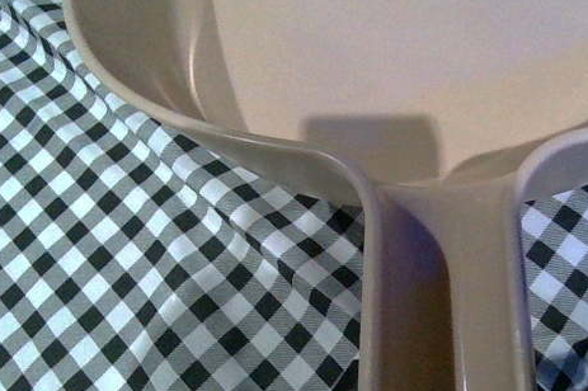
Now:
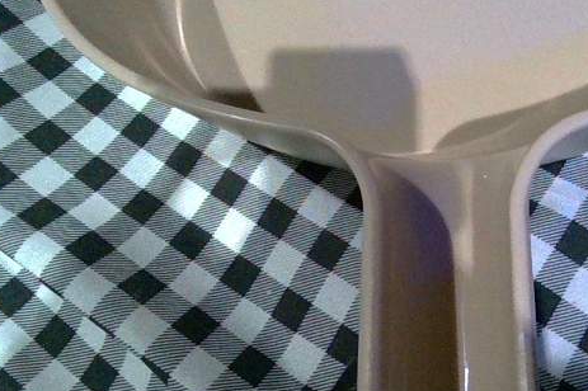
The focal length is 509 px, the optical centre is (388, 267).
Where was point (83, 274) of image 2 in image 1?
[243, 207]
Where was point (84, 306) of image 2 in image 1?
[243, 226]
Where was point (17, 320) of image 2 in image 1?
[188, 236]
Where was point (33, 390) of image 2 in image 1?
[196, 280]
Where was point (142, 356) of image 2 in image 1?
[278, 258]
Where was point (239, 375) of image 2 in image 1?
[336, 279]
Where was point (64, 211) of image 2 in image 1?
[232, 169]
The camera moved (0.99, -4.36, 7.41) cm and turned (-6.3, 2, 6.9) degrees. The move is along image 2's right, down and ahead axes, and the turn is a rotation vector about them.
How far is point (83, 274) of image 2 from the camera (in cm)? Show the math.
Match in image 1: (243, 207)
Lens distortion: small
Without the rotation = (243, 207) rotated by (6.3, -2, -6.9) degrees = (211, 168)
Parallax in x = 211 - 83 = 128 px
Pixels from centre = 211 - 388 = -177 px
Depth = (focal length * move right - pixels from centre * move ahead) / parallax = (509 * 0.99 - (-177) * 7.41) / 128 = (503.91 - (-1311.57)) / 128 = 1815.48 / 128 = 14.2 cm
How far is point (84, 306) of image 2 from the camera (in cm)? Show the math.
Match in image 1: (243, 226)
Lens distortion: small
Without the rotation = (243, 226) rotated by (6.3, -2, -6.9) degrees = (214, 188)
Parallax in x = 214 - 84 = 130 px
Pixels from centre = 214 - 388 = -174 px
Depth = (focal length * move right - pixels from centre * move ahead) / parallax = (509 * 0.99 - (-174) * 7.41) / 130 = (503.91 - (-1289.34)) / 130 = 1793.25 / 130 = 13.8 cm
